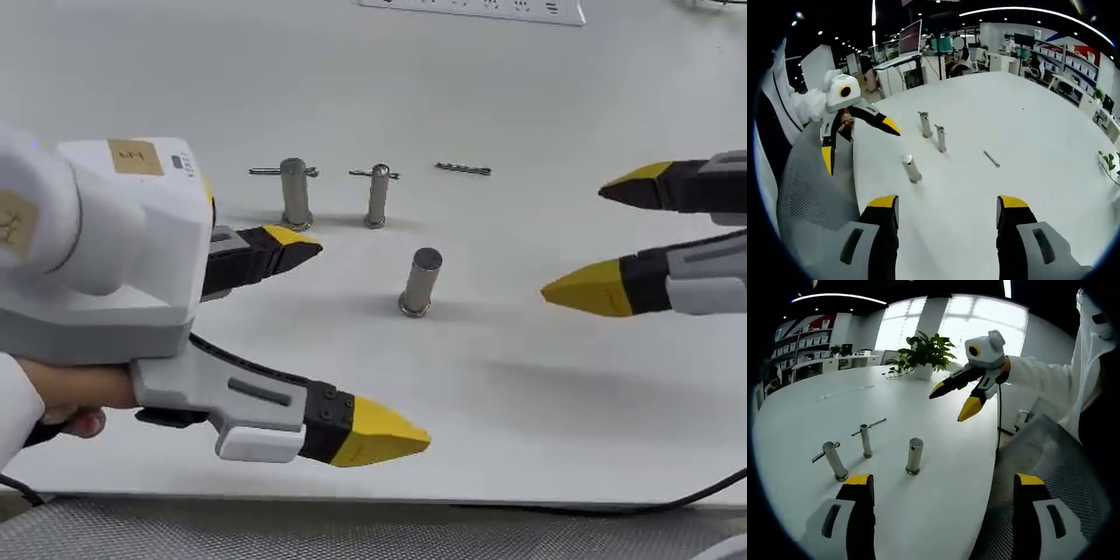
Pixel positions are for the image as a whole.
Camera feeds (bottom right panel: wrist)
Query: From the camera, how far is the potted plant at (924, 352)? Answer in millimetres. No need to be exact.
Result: around 737 mm
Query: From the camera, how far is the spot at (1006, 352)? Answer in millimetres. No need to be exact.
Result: around 1852 mm
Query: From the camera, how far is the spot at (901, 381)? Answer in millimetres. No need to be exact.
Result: around 698 mm
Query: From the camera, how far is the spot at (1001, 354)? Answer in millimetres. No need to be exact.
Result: around 202 mm
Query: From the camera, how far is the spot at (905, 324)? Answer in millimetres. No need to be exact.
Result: around 2504 mm
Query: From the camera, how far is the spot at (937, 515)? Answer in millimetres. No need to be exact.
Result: around 139 mm
